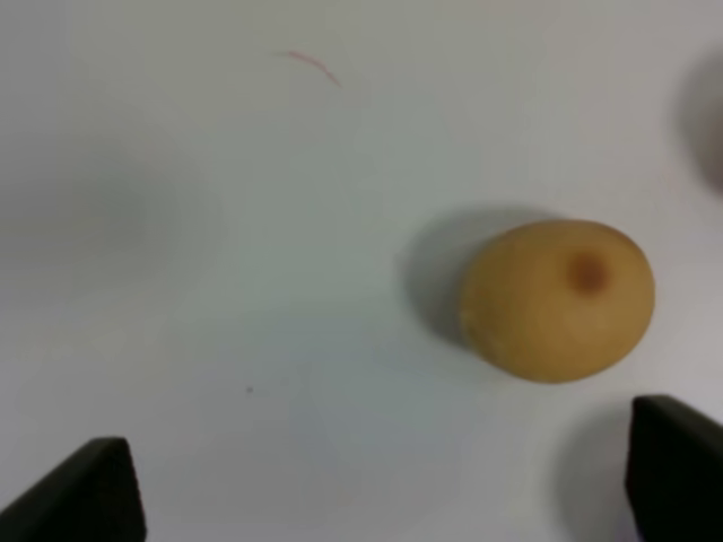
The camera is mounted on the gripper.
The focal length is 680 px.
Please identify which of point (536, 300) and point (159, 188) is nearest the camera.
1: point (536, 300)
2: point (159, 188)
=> 1
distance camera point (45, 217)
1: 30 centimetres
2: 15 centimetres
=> 1
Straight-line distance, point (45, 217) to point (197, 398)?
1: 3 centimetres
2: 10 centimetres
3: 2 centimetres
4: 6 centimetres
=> 2
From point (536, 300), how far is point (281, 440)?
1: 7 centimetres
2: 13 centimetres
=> 2
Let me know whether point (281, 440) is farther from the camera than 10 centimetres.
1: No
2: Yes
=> 2
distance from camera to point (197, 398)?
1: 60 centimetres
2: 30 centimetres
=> 2
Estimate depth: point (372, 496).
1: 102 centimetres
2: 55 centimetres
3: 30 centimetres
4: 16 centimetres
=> 3
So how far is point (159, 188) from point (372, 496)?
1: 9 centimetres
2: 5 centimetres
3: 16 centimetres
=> 3
